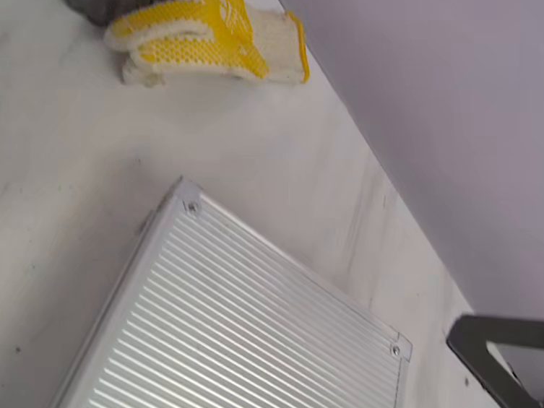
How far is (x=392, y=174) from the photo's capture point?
0.599 meters

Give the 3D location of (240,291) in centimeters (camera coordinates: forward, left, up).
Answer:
(28.9, 1.9, -5.0)

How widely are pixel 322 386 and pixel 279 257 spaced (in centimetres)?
8.2

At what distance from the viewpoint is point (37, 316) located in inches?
10.88

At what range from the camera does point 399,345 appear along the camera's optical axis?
0.354 meters

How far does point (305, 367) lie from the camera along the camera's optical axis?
294 millimetres

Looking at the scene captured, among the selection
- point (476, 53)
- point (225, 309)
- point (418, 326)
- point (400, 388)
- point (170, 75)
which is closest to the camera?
point (225, 309)

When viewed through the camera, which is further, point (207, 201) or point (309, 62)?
point (309, 62)

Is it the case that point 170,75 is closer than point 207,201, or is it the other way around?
point 207,201

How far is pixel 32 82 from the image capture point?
336 millimetres

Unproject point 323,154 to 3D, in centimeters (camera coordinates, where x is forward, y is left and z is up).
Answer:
(48.3, -5.0, 4.2)

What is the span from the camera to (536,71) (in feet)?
1.588

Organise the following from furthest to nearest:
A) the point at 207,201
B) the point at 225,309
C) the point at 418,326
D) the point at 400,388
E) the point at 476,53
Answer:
the point at 476,53 → the point at 418,326 → the point at 400,388 → the point at 207,201 → the point at 225,309

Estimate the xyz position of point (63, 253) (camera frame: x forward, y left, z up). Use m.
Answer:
(0.300, 0.128, -0.030)

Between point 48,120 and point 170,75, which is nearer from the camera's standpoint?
point 48,120

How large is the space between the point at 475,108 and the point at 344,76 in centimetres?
15.6

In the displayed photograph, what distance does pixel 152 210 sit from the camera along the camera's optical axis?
0.349 meters

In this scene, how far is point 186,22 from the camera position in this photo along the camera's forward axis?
0.370m

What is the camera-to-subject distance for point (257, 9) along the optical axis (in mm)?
510

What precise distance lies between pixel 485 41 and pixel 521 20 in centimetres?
3.5

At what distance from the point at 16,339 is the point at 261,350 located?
0.136 metres

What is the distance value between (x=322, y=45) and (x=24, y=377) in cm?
47.8

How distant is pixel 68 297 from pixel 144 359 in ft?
0.264
